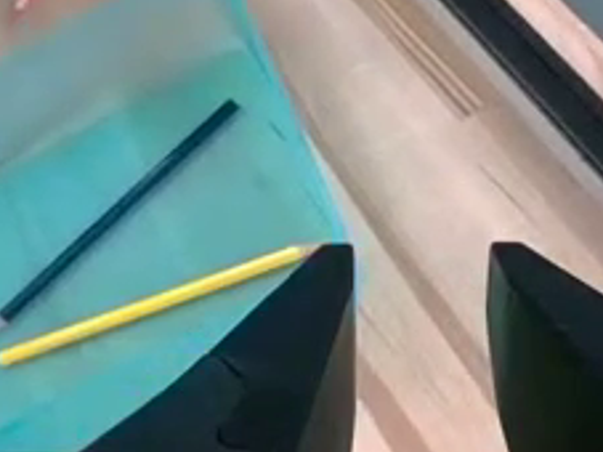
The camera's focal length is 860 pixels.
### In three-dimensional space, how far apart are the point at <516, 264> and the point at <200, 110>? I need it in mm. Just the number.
386

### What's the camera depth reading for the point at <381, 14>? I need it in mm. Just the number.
453

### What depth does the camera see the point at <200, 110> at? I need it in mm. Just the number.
471

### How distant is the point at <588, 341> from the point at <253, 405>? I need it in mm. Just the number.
32

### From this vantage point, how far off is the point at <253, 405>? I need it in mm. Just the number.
67

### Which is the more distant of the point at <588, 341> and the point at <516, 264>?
point at <516, 264>

